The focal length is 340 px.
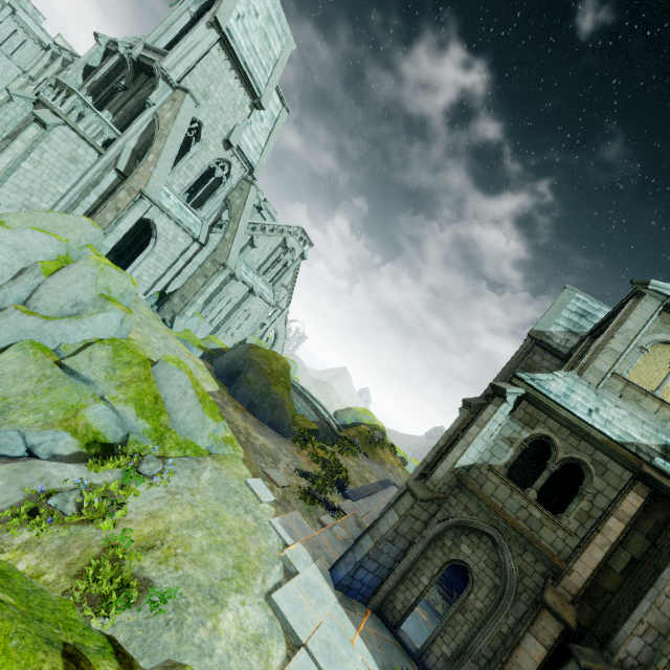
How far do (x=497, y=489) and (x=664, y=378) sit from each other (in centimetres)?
655

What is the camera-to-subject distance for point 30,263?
45.9 ft

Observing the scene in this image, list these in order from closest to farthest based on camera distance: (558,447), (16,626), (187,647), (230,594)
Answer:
1. (16,626)
2. (187,647)
3. (230,594)
4. (558,447)

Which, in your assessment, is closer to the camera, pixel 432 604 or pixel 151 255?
pixel 432 604

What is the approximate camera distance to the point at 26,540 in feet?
22.0

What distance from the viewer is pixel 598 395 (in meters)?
10.7

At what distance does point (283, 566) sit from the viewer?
9.30 m

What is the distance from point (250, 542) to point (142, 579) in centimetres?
306

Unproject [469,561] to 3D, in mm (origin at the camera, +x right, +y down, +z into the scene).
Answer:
(4012, 6760, 9992)

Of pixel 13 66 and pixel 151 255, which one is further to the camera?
pixel 13 66

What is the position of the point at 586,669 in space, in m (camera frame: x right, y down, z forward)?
(5.33, 7.08, 7.09)

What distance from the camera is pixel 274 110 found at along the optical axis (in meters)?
26.2

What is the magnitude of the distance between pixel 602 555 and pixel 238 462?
11484 mm

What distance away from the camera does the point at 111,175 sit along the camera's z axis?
18594mm

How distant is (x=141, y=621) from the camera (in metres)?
5.76

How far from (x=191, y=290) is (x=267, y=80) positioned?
15.3 metres

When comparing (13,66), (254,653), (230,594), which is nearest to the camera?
(254,653)

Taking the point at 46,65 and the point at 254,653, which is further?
the point at 46,65

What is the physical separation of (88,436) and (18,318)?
542cm

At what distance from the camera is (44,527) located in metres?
7.00

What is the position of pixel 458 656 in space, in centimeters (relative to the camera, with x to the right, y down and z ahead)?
(342, 896, 932)

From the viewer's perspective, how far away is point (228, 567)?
7.84 m

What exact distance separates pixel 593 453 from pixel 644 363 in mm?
16589
